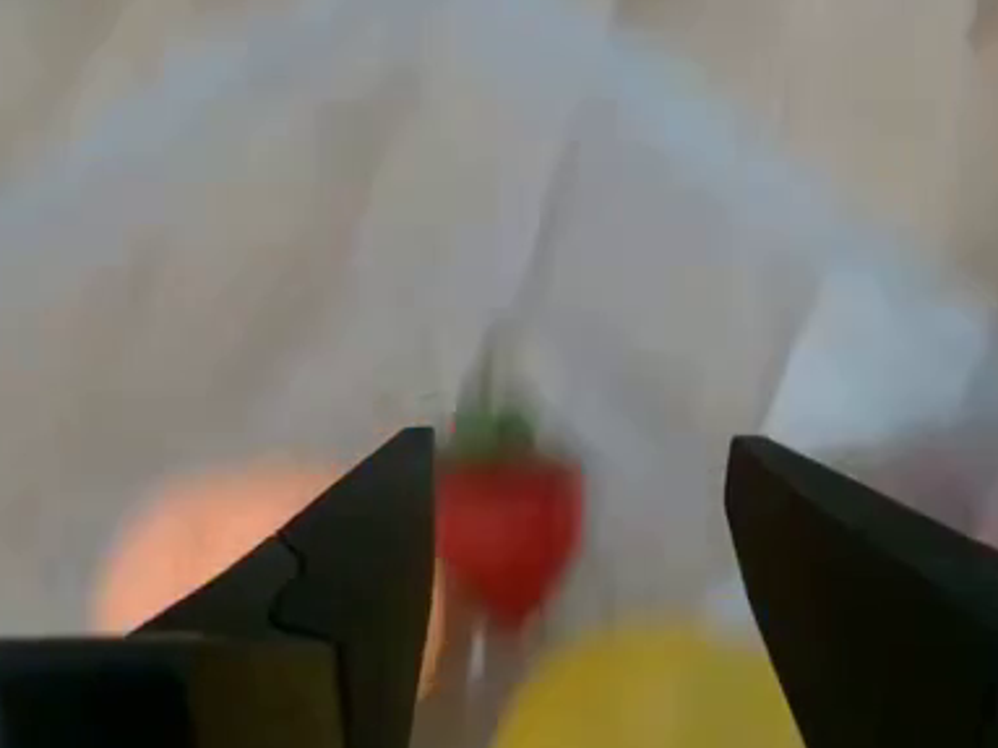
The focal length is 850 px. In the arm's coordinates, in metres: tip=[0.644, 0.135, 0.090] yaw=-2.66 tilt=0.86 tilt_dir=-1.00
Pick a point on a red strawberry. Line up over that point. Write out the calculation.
Red strawberry: pixel (504, 525)
Spot straight below the gripper: (578, 570)
Gap right in the image: about -0.013 m
Gap up in the image: about 0.005 m
Image right, in the arm's axes = (cos(yaw), sin(yaw)) = (cos(-2.66), sin(-2.66)) = (-0.886, -0.463)
Image up, in the arm's axes = (-sin(yaw), cos(yaw)) = (0.463, -0.886)
Move = gap right * image right + gap up * image up = -0.013 * (-0.886, -0.463) + 0.005 * (0.463, -0.886) = (0.014, 0.002) m
Target = tip + move = (0.644, 0.135) + (0.014, 0.002) = (0.658, 0.137) m
Distance to move = sqrt(0.014^2 + 0.002^2) = 0.014 m
Lined up already (within 0.02 m)? 0.014 < 0.02, so yes
